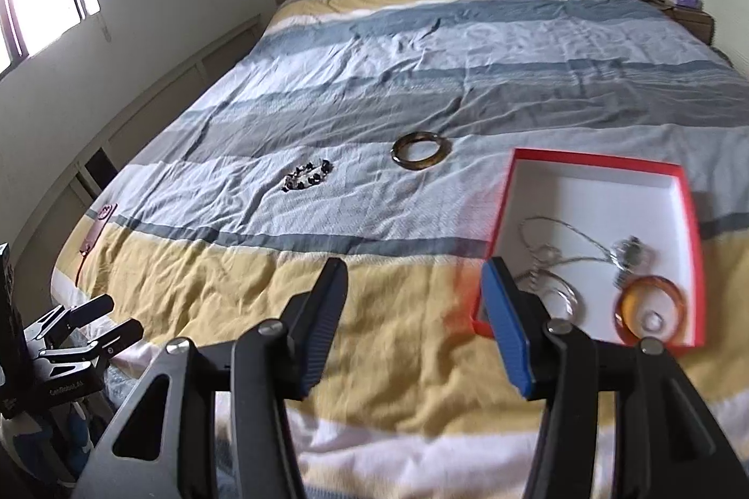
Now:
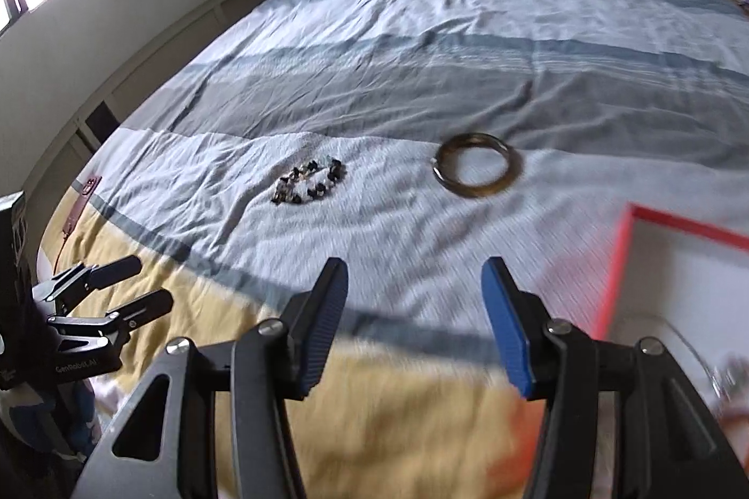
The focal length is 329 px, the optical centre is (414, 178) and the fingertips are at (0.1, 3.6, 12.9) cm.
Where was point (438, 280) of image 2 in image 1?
[398, 216]
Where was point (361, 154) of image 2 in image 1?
[342, 155]
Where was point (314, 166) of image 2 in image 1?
[310, 166]
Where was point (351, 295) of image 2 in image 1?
[343, 229]
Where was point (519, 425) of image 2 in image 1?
[459, 286]
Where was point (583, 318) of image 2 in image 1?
[494, 222]
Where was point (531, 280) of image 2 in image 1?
[458, 206]
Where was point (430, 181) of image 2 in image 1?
[390, 164]
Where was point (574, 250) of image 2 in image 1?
[486, 187]
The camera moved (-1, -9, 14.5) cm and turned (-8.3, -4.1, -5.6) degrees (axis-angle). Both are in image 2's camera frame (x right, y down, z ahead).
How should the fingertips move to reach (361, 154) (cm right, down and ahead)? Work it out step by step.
Match in image 1: (342, 155)
Lens distortion: small
Without the rotation = (342, 155) rotated by (8.3, 4.1, 5.6) degrees = (370, 101)
Parallax in y = 101 - 154 = -53 px
Pixels from centre = 101 - 178 = -77 px
Depth = (focal length * move down - pixels from centre * move ahead) / parallax = (329 * (-9) - (-77) * 14.5) / (-53) = (-2961 - (-1116.5)) / (-53) = -1844.5 / (-53) = 34.8 cm
Right of the camera = (x - centre x) * depth / focal length = (361 - 414) * 34.8 / 329 = -5.6 cm
Down from the camera = (y - centre y) * depth / focal length = (154 - 178) * 34.8 / 329 = -2.5 cm
From the fingertips = (right, down, depth) - fingertips = (-5.6, -2.5, 34.8) - (0.1, 3.6, 12.9) = (-5.7, -6.1, 21.9) cm
Would closing now pinch that exact spot? no
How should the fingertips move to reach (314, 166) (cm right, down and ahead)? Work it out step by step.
Match in image 1: (310, 166)
Lens distortion: small
Without the rotation = (310, 166) rotated by (8.3, 4.1, 5.6) degrees = (338, 109)
Parallax in y = 109 - 166 = -57 px
Pixels from centre = 109 - 178 = -69 px
Depth = (focal length * move down - pixels from centre * move ahead) / parallax = (329 * (-9) - (-69) * 14.5) / (-57) = (-2961 - (-1000.5)) / (-57) = -1960.5 / (-57) = 34.4 cm
Right of the camera: about -10.9 cm
Down from the camera: about -1.3 cm
From the fingertips = (right, down, depth) - fingertips = (-10.9, -1.3, 34.4) - (0.1, 3.6, 12.9) = (-11.0, -4.9, 21.5) cm
Would closing now pinch that exact spot? no
